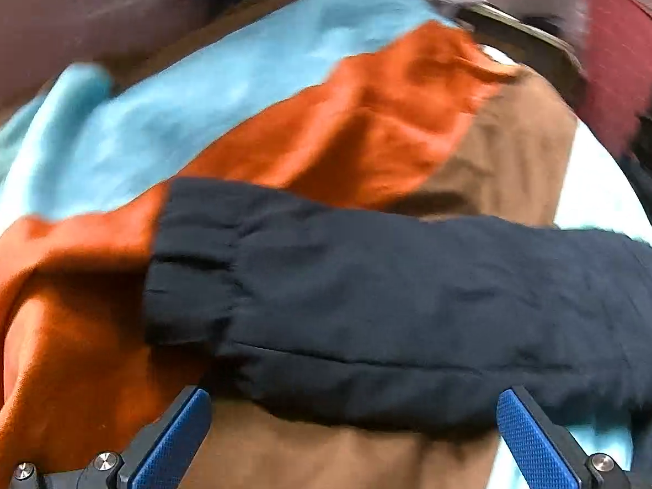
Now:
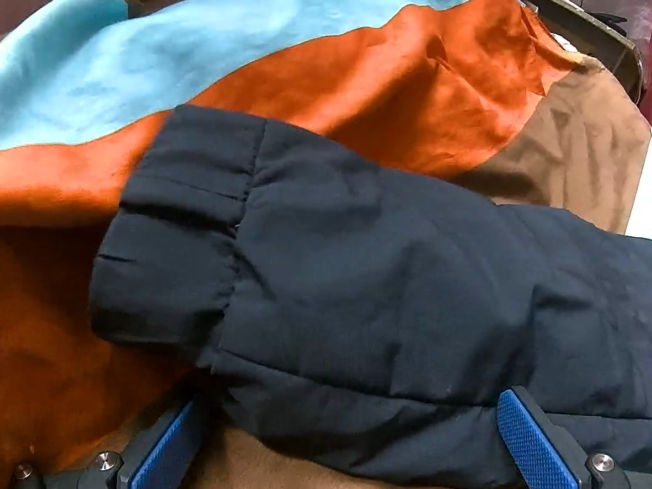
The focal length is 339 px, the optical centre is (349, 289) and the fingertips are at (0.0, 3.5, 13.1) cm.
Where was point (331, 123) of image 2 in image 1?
[289, 177]
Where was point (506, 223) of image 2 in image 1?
[434, 238]
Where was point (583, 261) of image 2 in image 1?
[506, 257]
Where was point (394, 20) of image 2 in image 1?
[332, 75]
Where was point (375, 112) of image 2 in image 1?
[323, 162]
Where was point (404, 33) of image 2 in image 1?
[341, 87]
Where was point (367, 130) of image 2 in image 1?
[317, 178]
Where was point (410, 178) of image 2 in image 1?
[353, 214]
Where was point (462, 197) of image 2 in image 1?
[395, 224]
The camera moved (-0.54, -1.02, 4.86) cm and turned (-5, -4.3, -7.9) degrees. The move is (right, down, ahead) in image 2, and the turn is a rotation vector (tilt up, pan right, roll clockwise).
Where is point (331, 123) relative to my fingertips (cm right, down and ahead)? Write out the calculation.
Same point in image 1: (289, 177)
Lens distortion: too large to triangulate
Depth by eye ≈ 15.8 cm
Right of the camera ≈ -0.9 cm
Down from the camera ≈ -8.5 cm
From the fingertips = (right, down, depth) - fingertips = (-0.9, -8.5, 15.8) - (0.0, 3.5, 13.1) = (-0.9, -12.0, 2.7) cm
Between the fingers? no
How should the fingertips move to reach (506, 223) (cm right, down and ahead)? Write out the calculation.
Same point in image 1: (434, 238)
Lens distortion: too large to triangulate
Depth by eye ≈ 14.2 cm
Right of the camera ≈ 7.2 cm
Down from the camera ≈ -3.0 cm
From the fingertips = (right, down, depth) - fingertips = (7.2, -3.0, 14.2) - (0.0, 3.5, 13.1) = (7.2, -6.5, 1.1) cm
Between the fingers? no
